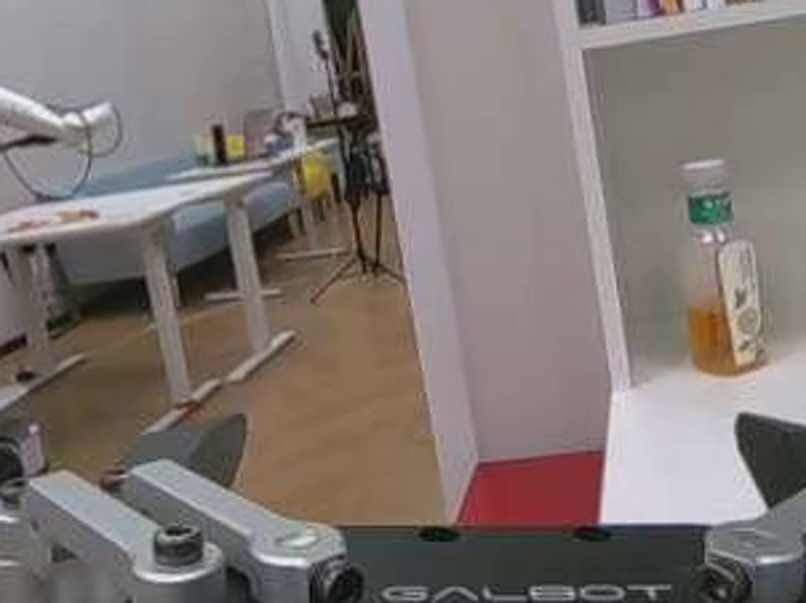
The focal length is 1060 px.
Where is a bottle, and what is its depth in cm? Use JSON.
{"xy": [721, 284], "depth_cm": 98.2}
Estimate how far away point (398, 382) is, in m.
3.62
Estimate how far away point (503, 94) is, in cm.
123.2
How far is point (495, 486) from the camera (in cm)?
122.2
